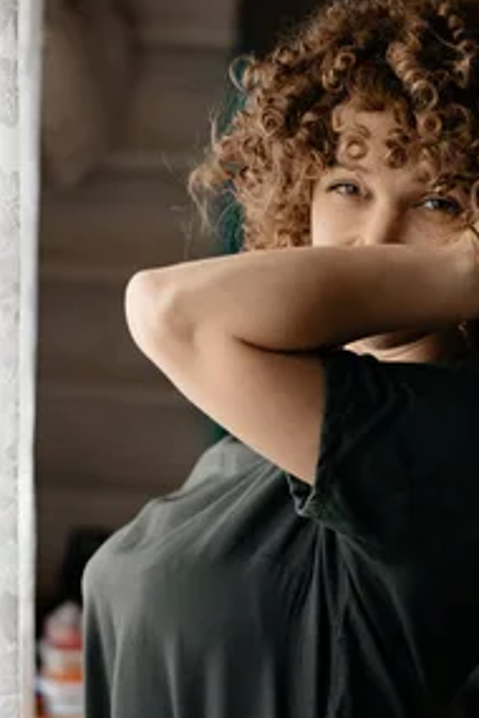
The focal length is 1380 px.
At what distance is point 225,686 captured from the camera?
35.0 inches

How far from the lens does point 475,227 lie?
85 cm

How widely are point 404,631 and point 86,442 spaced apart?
157cm

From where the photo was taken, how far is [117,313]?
2.37 meters

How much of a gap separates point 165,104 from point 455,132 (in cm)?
154

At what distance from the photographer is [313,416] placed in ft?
2.61

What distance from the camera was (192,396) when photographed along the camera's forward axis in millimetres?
824

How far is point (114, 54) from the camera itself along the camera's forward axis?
2.24 metres

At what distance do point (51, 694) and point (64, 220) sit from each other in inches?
33.4

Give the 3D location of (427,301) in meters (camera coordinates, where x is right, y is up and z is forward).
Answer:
(0.11, 0.04, 0.84)

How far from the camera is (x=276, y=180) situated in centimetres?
102

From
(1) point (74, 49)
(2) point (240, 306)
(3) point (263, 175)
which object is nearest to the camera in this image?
(2) point (240, 306)

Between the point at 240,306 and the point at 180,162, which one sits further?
the point at 180,162

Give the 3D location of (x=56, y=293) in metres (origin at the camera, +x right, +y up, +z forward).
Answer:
(-0.31, 0.11, 2.38)

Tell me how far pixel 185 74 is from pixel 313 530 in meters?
1.57

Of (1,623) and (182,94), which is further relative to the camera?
(182,94)

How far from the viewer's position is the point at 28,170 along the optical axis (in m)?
1.29

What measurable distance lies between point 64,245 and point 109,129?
211 millimetres

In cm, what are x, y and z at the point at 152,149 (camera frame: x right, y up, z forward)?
(-15, 35, 235)

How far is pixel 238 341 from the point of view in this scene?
0.80 metres

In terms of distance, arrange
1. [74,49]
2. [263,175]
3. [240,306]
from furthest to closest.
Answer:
[74,49] > [263,175] > [240,306]

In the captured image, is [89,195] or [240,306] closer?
[240,306]

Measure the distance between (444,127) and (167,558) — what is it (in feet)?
1.10
